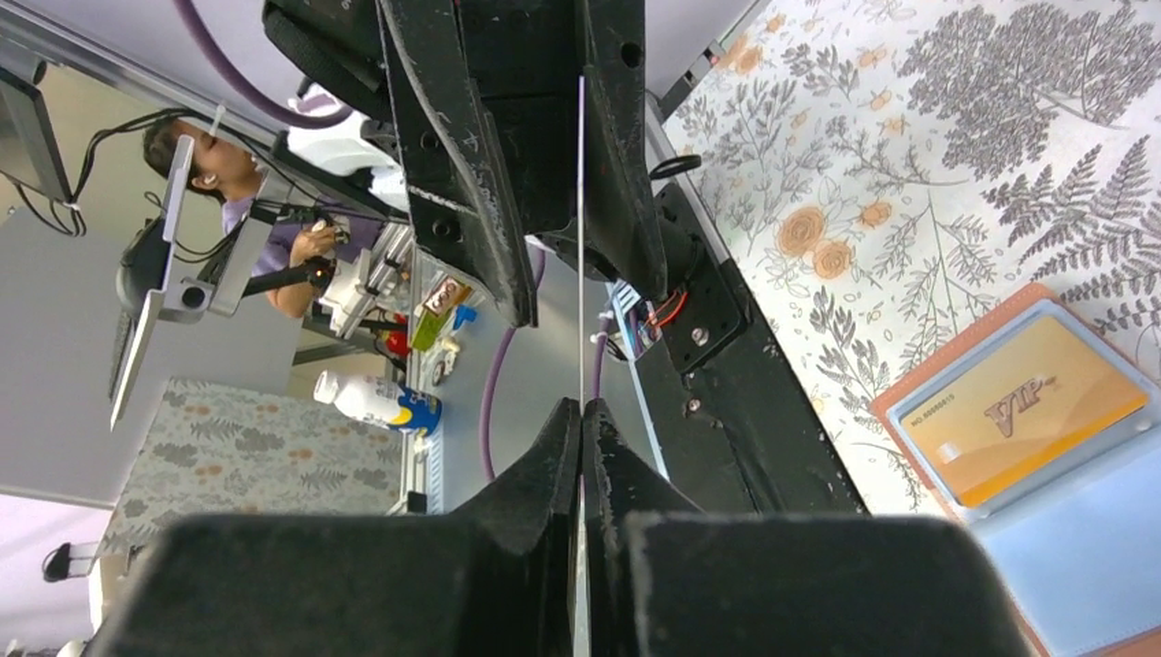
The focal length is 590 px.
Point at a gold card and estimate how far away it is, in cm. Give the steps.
Position in the image: (1042, 396)
Edges: (985, 357), (1057, 456)
Span in pixels = √((1057 - 985)² + (456 - 357)²) = 122 px
Physical span ≈ 5.4 cm
Distance = focal length · physical span / span in pixels = 590 · 5.4 / 122 = 26.1 cm
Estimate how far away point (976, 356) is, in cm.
30.0
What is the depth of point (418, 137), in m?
0.19
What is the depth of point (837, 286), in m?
0.39
